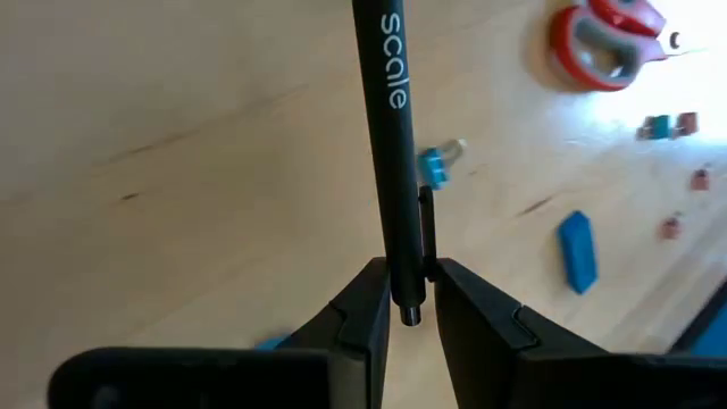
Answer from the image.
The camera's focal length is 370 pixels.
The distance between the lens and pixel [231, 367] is 3.5 centimetres.
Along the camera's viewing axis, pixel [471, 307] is 7.3 centimetres out.
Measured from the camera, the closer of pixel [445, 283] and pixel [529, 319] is pixel [529, 319].
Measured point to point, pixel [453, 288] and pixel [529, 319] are 2.0 centimetres apart.
